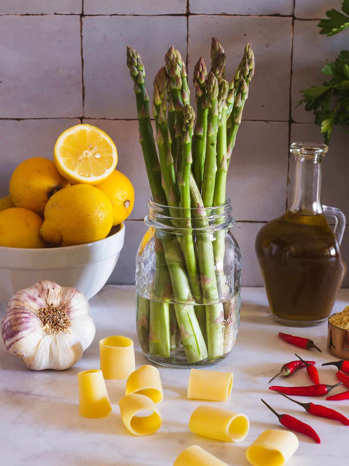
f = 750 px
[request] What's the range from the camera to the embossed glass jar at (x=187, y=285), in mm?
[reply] 597 millimetres.
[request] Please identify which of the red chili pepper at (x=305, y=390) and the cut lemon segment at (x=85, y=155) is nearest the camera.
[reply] The red chili pepper.
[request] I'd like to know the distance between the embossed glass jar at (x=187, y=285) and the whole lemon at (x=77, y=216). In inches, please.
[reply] 5.0 inches.
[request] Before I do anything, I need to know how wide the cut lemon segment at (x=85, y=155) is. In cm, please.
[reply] 5.4 centimetres.
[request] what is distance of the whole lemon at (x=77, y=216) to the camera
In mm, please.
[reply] 659 millimetres.
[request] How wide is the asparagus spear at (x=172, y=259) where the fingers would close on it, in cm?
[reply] 1.1 centimetres.
